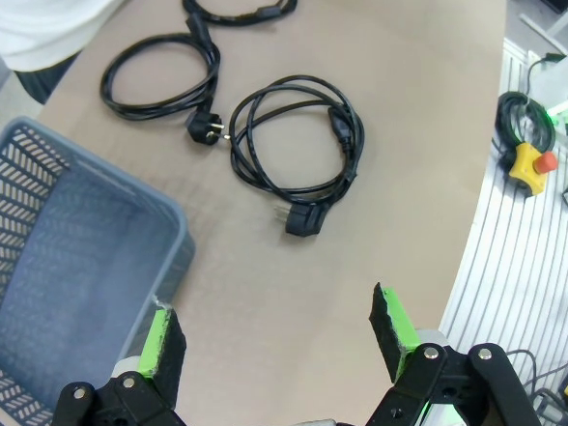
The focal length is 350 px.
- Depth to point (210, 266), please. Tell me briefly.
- Somewhere near 14.9 inches.
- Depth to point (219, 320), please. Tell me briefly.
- Somewhere near 14.4 inches.
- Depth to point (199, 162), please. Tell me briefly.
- Somewhere near 15.7 inches.
